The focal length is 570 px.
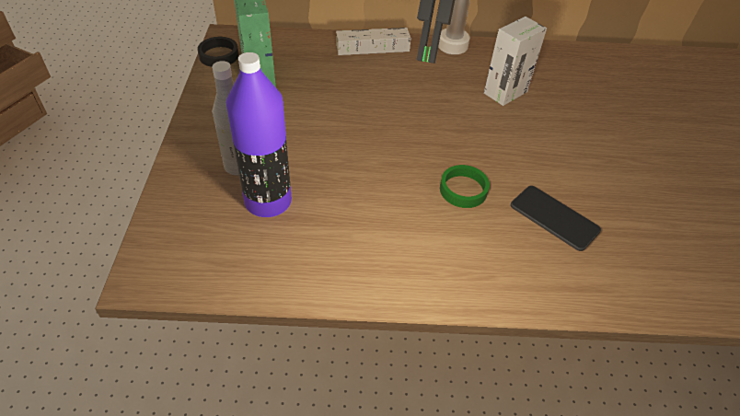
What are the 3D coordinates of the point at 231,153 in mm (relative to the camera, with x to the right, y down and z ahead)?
(-259, -103, 1059)

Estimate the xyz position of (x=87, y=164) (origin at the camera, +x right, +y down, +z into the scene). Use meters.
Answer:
(-1.162, -0.180, 2.324)

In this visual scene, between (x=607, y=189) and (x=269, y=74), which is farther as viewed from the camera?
(x=269, y=74)

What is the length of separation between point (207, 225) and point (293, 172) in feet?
0.652

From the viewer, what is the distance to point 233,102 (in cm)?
86.3

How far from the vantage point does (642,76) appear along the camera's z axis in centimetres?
137.6

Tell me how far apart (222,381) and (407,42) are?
1.137 meters

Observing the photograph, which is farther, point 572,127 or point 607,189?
point 572,127

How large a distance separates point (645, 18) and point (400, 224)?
99.6cm

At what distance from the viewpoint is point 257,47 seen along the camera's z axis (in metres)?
1.189

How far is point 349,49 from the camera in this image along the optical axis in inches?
54.18

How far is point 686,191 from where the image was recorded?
112.4 cm

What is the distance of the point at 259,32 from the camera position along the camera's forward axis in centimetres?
116.5

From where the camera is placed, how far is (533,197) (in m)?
1.085

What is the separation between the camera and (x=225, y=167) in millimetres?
1100

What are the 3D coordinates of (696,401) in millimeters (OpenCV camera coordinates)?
(1000, 594, 1764)

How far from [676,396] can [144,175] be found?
206.1 cm

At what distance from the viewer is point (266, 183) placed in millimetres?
971

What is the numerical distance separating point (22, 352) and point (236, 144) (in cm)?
133.8

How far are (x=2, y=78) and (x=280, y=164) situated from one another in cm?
166.2
